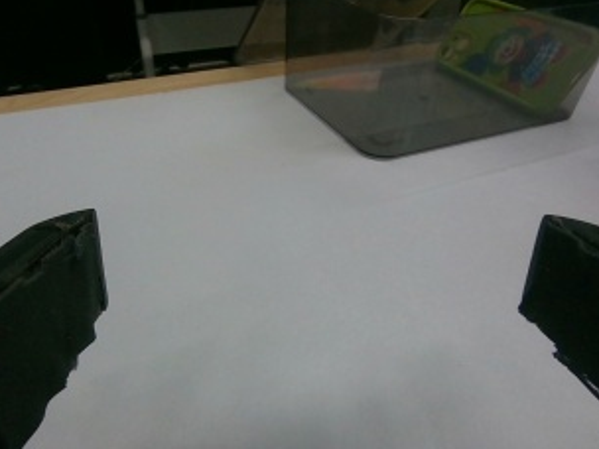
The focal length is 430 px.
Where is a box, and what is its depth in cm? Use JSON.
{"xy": [438, 60], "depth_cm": 27.5}
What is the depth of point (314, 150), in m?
0.322
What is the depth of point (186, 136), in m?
0.337
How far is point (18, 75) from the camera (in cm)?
161.2
